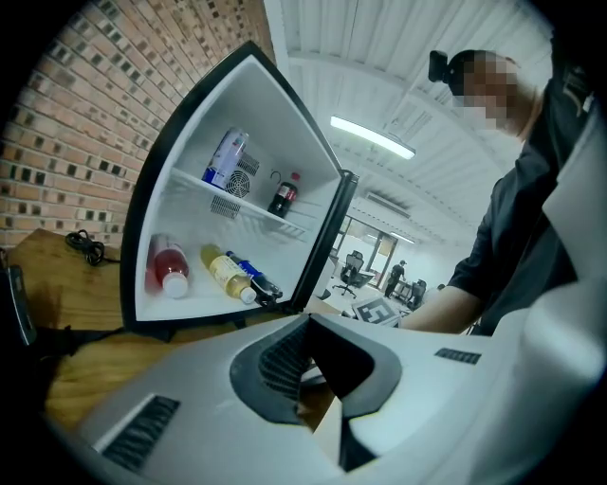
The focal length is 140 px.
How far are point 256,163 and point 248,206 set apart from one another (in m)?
0.240

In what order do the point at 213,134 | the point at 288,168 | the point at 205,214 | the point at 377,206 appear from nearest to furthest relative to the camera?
the point at 213,134
the point at 205,214
the point at 288,168
the point at 377,206

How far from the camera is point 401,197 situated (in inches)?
128.82

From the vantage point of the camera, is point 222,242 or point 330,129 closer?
point 222,242

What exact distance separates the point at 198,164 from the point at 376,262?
5.113 meters

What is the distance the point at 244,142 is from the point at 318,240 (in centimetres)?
32.8

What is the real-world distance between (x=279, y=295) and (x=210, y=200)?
314 mm

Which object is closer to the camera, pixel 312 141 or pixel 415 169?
pixel 312 141

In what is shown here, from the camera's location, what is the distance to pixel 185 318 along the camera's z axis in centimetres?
18.4

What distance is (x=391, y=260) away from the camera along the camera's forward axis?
447.5 centimetres

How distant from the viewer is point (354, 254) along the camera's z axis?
3.658 meters

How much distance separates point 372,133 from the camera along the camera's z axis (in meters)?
1.459

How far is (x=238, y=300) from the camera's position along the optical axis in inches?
11.32

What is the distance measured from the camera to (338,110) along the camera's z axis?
5.724 ft

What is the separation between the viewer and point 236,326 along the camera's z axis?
281 mm

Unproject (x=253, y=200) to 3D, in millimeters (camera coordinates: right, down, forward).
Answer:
(-172, -134, 447)

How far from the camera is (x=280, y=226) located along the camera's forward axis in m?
0.499

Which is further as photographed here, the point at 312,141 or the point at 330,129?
the point at 330,129

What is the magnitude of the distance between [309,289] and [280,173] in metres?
0.420

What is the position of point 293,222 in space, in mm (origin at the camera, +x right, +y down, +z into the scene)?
(-42, -64, 481)

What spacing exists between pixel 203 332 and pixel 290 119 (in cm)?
47.1

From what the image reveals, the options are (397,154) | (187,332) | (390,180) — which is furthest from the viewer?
(390,180)

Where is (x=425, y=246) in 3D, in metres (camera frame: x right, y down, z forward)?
(4.293, 0.209, 4.282)
